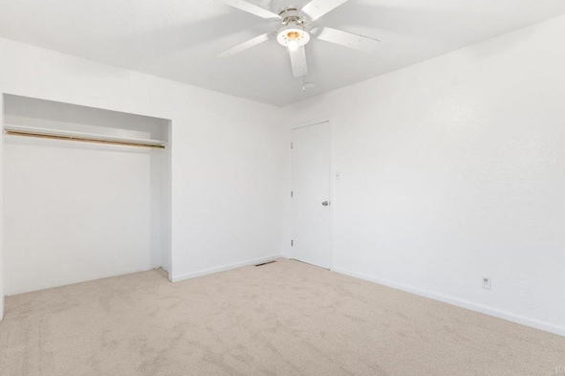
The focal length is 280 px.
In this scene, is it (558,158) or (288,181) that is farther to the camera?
(288,181)

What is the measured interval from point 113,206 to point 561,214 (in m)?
4.78

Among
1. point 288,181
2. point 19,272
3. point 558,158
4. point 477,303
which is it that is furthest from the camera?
point 288,181

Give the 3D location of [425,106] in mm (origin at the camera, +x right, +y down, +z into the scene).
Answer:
(1563, -884, 3031)

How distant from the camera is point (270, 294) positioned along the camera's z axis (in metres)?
3.18

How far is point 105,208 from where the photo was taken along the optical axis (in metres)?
3.79

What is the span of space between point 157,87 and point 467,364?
13.2ft

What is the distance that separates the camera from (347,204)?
3.80 m

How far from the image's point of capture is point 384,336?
2.24 m

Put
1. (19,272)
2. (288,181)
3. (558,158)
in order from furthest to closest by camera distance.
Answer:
(288,181), (19,272), (558,158)

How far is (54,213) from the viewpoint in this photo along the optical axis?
3437 mm

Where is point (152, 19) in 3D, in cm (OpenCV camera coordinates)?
(-104, -135, 230)

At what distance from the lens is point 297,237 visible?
4563 millimetres

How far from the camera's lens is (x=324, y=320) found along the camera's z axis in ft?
8.25

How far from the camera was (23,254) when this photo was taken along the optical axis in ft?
10.7

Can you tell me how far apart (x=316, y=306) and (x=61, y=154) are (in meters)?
3.45

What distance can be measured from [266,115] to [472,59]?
2875 millimetres

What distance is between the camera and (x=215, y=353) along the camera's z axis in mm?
2071

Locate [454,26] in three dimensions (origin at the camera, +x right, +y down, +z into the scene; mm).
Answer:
(1465, -1373, 2354)

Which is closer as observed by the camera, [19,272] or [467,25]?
[467,25]

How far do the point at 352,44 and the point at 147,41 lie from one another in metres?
1.87

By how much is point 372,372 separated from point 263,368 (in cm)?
71

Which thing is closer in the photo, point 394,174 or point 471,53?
point 471,53
